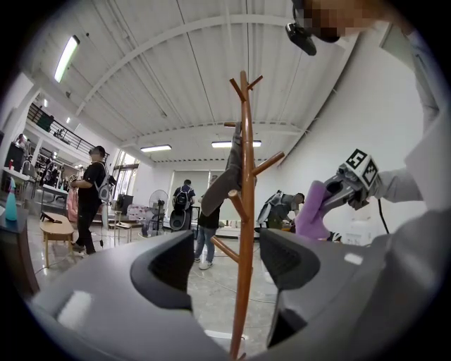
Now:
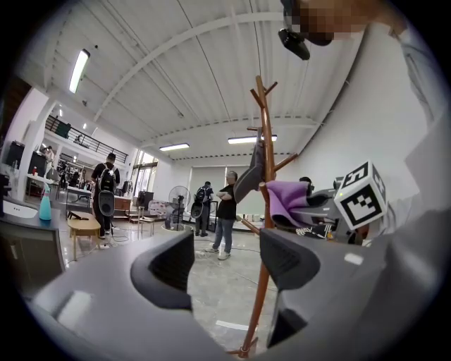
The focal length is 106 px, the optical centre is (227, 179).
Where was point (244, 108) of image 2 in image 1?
[229, 112]
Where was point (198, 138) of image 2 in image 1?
[181, 140]
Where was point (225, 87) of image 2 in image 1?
[212, 88]
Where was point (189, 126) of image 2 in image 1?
[173, 127]
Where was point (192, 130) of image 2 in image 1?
[175, 131]
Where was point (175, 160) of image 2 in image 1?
[156, 162]
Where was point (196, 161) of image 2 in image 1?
[178, 165]
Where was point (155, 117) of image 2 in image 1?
[138, 115]
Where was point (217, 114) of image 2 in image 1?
[201, 116]
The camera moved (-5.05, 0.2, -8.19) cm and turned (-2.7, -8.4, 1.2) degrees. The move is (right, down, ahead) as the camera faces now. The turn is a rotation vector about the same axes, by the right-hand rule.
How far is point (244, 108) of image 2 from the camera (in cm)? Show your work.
Same point in image 1: (229, 112)
Lens distortion: too large to triangulate
Depth ≈ 193.2 cm
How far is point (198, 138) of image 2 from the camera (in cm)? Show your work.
Same point in image 1: (181, 140)
Lens distortion: small
Corrected for the turn = (181, 140) rotated by (2.7, 8.4, -1.2) degrees = (197, 137)
Disparity in x = 197 − 198 = -1 px, too small to triangulate
Depth ≈ 307.8 cm
